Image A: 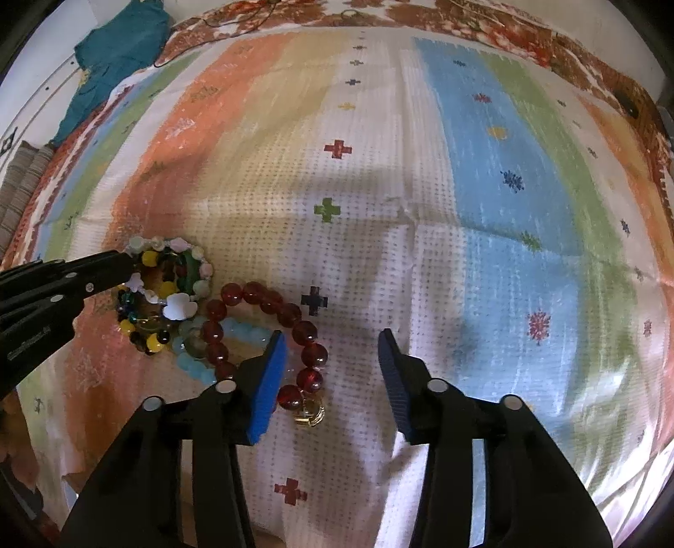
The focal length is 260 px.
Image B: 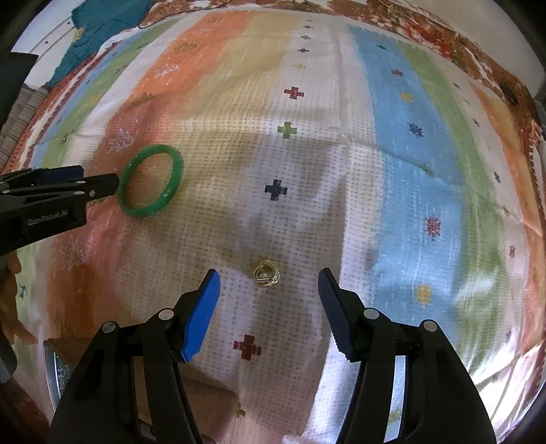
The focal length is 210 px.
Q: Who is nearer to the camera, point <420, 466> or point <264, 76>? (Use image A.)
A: Point <420, 466>.
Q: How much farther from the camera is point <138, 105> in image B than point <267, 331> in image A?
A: 5.5 cm.
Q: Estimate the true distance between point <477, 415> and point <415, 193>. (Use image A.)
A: 13.4 cm.
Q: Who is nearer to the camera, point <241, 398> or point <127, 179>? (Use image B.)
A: Point <241, 398>.
